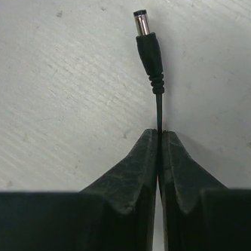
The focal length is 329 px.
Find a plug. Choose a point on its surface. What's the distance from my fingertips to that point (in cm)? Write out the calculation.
Where the fingertips would meet: pixel (159, 137), depth ≈ 14.9 cm
Plug: pixel (145, 30), depth ≈ 13.4 cm
Forward = object depth - fingertip depth = 13.4 - 14.9 = -1.5 cm
Right of the fingertips ≈ -0.5 cm
Down from the fingertips ≈ -4.6 cm
Total distance = √(forward² + right² + down²) = √((-1.5)² + (-0.5)² + (-4.6)²) = 4.9 cm
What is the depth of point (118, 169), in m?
0.10
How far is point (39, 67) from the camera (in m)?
0.15
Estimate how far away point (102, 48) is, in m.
0.15
